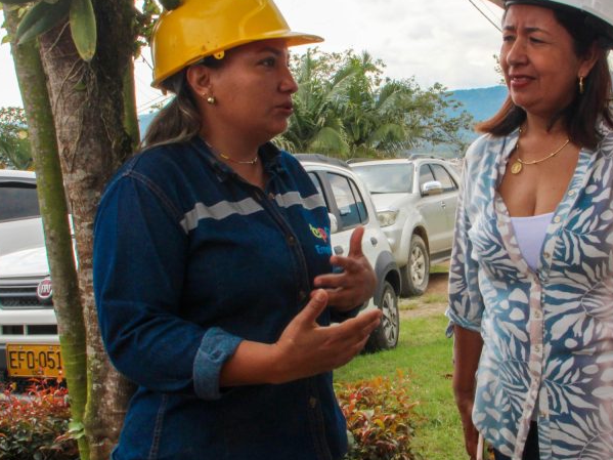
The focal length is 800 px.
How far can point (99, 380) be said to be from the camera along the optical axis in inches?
93.2

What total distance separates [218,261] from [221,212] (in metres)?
0.12

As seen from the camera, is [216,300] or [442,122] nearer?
[216,300]

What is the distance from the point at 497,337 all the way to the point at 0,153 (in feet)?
73.7

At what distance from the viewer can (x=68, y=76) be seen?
88.2 inches

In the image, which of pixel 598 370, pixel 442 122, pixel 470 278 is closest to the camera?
pixel 598 370

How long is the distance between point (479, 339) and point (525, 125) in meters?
0.64

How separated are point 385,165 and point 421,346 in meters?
4.72

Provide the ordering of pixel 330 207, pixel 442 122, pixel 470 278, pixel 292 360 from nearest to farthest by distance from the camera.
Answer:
pixel 292 360
pixel 470 278
pixel 330 207
pixel 442 122

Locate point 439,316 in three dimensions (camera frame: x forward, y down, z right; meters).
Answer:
(9.24, 1.01, 1.56)

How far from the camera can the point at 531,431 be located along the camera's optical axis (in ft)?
6.74

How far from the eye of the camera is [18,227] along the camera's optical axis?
787 cm

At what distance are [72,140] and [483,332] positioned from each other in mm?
1260

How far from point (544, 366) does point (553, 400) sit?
0.09 meters

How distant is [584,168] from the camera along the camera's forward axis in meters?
1.96

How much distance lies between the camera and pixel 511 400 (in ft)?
6.76

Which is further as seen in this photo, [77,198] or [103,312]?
[77,198]

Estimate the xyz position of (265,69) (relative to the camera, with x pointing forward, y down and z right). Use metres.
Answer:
(1.92, -0.38, -0.10)

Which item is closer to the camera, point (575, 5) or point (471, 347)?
point (575, 5)

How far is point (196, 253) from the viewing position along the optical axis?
1.76 meters

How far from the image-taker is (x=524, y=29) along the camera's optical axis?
2047 mm

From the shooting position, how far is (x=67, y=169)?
90.7 inches

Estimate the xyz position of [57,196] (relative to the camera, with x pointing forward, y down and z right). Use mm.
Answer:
(2522, -104, -757)
